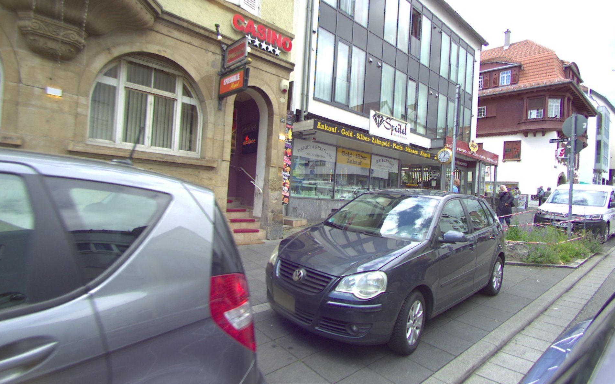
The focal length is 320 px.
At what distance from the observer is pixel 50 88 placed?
480cm

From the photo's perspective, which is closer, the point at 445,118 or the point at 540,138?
the point at 445,118

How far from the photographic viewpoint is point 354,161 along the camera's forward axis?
1405 centimetres

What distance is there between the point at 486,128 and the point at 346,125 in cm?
2107

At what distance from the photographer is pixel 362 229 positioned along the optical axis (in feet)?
15.7

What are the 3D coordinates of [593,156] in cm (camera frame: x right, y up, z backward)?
(3109, 370, -3526)

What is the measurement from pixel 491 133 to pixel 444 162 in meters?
16.5

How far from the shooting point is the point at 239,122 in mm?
8966

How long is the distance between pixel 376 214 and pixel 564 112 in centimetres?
2871

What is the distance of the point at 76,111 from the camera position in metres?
5.01

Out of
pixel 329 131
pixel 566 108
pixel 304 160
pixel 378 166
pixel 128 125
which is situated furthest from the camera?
pixel 566 108

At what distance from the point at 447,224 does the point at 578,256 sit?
4.70 meters

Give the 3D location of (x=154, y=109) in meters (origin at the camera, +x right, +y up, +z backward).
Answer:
(-3.11, 1.61, -6.48)

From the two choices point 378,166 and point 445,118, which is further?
point 445,118

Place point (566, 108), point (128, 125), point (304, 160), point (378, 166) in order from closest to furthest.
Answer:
point (128, 125)
point (304, 160)
point (378, 166)
point (566, 108)

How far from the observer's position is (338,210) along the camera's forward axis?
4253 mm

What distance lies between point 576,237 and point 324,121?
7497 millimetres

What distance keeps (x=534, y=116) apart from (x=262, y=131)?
88.5 ft

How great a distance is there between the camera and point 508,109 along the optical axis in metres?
27.5

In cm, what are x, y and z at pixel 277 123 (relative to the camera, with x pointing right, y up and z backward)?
(-71, 157, -759)

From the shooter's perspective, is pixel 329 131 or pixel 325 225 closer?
pixel 325 225

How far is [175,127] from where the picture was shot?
6.33 m

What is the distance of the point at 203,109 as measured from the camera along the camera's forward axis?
6.56 meters
